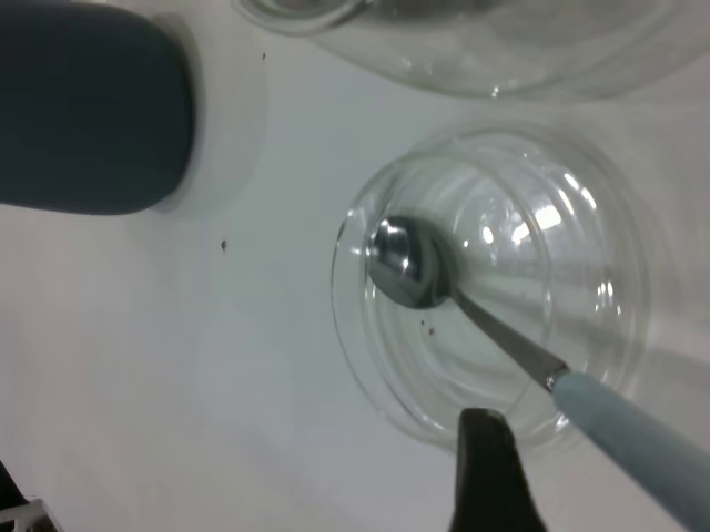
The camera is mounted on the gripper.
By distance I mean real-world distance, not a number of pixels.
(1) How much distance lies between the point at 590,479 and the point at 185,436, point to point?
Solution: 21.8 cm
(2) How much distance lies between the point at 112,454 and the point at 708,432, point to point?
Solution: 34.7 cm
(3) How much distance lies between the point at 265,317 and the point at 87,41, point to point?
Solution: 13.0 cm
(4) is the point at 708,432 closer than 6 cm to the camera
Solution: No
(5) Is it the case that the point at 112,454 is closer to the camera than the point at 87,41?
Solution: No
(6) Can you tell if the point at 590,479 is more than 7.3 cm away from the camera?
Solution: Yes
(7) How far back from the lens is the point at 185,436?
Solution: 33.3 cm
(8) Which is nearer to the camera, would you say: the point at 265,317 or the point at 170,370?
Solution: The point at 265,317
